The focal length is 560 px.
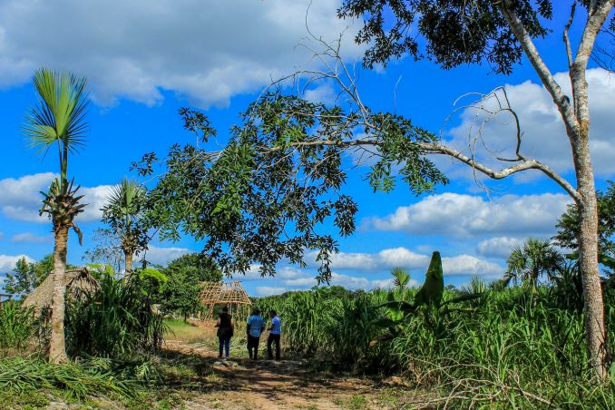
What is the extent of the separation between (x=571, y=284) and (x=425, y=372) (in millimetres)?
3136

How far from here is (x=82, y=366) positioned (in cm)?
883

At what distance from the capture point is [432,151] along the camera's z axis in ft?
27.5

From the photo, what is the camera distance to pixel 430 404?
7.42 meters

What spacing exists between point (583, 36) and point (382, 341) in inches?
245

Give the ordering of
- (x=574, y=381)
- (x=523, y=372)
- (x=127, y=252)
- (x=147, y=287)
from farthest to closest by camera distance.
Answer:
(x=127, y=252) > (x=147, y=287) > (x=523, y=372) > (x=574, y=381)

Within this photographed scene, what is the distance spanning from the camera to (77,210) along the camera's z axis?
9195 mm

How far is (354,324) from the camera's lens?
12.4 m

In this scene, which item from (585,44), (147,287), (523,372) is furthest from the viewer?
(147,287)

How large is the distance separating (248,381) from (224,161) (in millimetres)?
5259

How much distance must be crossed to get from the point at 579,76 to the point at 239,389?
7517 millimetres

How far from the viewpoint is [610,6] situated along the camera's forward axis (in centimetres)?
865

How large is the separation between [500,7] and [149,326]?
8.22 meters

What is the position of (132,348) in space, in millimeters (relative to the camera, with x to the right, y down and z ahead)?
(-3190, 2628, 10072)

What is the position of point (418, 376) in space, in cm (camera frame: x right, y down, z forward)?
(177, 274, 892)

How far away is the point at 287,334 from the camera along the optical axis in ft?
54.2

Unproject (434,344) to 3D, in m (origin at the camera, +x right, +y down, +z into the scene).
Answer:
(2.03, 2.24, 9.02)

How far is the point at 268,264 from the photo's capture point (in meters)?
9.72

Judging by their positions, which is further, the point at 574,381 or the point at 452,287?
the point at 452,287

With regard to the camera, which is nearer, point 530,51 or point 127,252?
point 530,51

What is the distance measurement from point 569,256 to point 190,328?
2097 centimetres

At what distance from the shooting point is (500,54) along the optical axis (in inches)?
471

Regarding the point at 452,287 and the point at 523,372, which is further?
the point at 452,287
